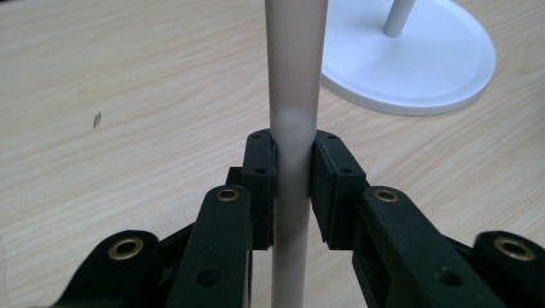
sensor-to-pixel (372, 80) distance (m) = 0.259
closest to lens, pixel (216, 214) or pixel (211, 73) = pixel (216, 214)
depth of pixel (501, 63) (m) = 0.294
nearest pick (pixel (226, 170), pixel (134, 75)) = pixel (226, 170)
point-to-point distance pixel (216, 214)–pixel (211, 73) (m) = 0.228
